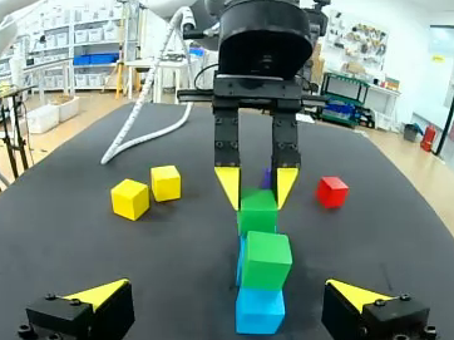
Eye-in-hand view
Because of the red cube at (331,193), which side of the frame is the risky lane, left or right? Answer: Right
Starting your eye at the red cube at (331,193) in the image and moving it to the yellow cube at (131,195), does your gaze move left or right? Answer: Left
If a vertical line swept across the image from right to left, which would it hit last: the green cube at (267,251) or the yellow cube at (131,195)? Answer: The yellow cube
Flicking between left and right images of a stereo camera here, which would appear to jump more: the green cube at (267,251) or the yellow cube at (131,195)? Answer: The green cube
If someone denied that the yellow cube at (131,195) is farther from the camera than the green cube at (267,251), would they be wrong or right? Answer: Wrong
